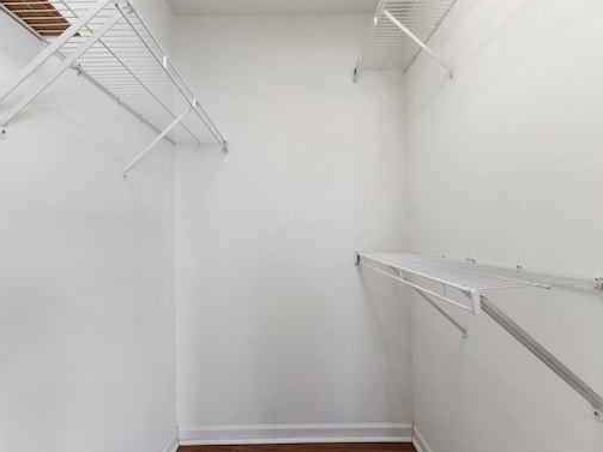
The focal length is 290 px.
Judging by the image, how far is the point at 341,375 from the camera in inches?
73.5

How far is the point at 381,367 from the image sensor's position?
188 cm

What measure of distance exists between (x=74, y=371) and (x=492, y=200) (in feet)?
5.28

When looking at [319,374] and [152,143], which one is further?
[319,374]

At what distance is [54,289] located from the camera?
0.86 metres

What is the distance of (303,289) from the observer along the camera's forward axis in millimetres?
1876

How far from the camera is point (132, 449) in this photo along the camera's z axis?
1285mm

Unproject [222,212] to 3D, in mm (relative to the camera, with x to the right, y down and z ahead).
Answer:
(-526, -87, 1864)

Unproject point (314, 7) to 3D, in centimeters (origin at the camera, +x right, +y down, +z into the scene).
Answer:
(8, -139, 184)

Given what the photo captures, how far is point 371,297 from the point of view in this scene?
6.19 ft

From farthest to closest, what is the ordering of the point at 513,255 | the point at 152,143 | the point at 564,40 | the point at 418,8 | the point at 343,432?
the point at 343,432 > the point at 418,8 > the point at 152,143 > the point at 513,255 > the point at 564,40

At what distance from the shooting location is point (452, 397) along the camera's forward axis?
4.72 ft

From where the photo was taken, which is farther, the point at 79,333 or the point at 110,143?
the point at 110,143

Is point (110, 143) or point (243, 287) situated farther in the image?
point (243, 287)

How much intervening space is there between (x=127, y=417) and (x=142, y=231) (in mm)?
851

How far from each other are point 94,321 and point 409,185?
1813 mm

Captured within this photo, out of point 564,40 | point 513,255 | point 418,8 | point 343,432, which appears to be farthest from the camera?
point 343,432

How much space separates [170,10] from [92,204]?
1.50 meters

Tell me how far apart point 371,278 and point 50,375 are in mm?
1604

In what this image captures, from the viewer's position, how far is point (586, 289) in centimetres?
78

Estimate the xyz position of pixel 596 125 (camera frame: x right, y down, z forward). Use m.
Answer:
(0.72, -0.25, 0.75)

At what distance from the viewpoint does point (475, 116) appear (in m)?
1.22

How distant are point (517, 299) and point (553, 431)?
0.38 meters
